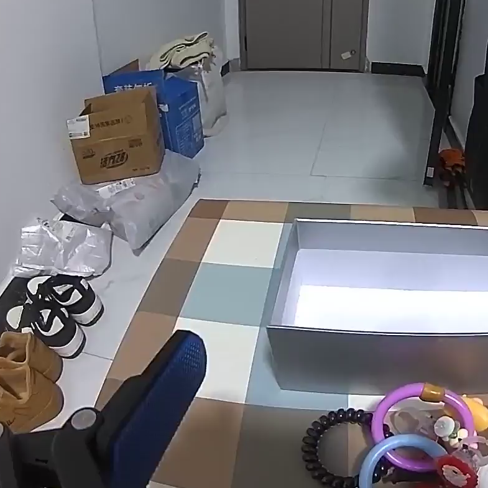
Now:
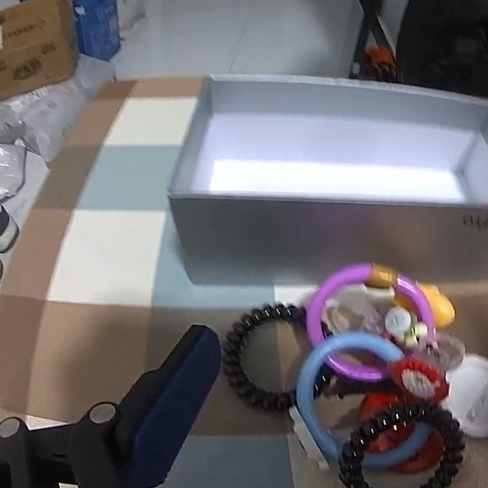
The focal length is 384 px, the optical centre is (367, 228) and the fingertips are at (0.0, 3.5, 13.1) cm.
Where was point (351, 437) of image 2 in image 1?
out of view
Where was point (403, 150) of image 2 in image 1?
[463, 276]
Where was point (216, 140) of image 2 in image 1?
[302, 269]
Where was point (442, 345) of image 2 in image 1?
[480, 445]
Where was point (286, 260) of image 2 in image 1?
[359, 374]
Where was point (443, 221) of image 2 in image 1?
[487, 345]
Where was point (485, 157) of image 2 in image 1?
out of view
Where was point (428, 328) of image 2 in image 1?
[468, 432]
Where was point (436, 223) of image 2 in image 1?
[481, 347]
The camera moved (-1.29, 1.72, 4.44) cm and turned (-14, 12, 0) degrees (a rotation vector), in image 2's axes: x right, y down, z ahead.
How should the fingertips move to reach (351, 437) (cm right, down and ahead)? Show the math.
Same point in image 1: out of view, so can't triangulate
Depth by eye ≈ 12.8 cm
Right of the camera ≈ -0.6 cm
Down from the camera ≈ 7.8 cm
Offset = (right, down, depth) - fingertips = (-0.6, 7.8, 12.8) - (0.0, 3.5, 13.1) = (-0.6, 4.3, -0.3) cm
Between the fingers? no
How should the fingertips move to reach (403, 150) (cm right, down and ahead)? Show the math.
Same point in image 1: (463, 276)
Lens distortion: too large to triangulate
Depth by eye ≈ 25.5 cm
Right of the camera = (x - centre x) × depth / focal length = (403 - 367) × 25.5 / 384 = 2.4 cm
Down from the camera = (y - centre y) × depth / focal length = (150 - 228) × 25.5 / 384 = -5.2 cm
Offset = (right, down, depth) - fingertips = (2.4, -5.2, 25.5) - (0.0, 3.5, 13.1) = (2.4, -8.7, 12.4) cm
Between the fingers? no
